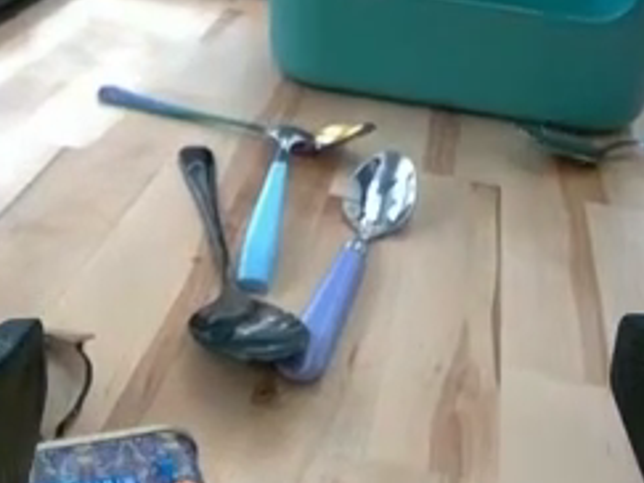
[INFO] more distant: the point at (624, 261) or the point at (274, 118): the point at (274, 118)
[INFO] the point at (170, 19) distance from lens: 26 inches
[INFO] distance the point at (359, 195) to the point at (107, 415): 7 inches
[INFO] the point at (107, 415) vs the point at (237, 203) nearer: the point at (107, 415)
